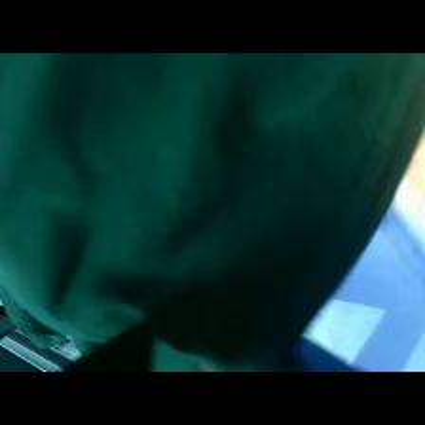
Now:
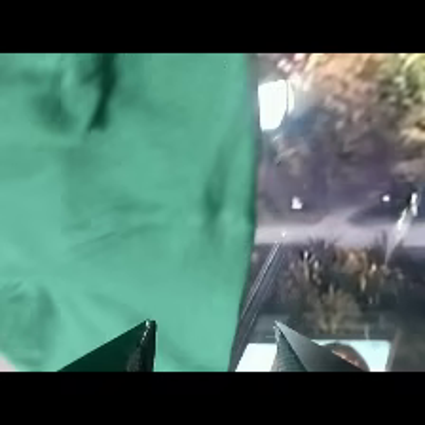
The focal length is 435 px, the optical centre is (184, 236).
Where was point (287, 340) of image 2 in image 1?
on the gripper
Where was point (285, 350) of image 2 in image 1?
on the gripper
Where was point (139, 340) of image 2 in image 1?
on the gripper
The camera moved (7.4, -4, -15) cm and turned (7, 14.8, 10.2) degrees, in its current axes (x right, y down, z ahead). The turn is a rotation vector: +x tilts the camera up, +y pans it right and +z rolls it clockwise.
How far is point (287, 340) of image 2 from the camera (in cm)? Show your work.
Same point in image 1: it moves with the camera, so can't triangulate
Depth ≈ 14.2 cm
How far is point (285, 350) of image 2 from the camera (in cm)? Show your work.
Same point in image 1: it moves with the camera, so can't triangulate
Depth ≈ 14.4 cm
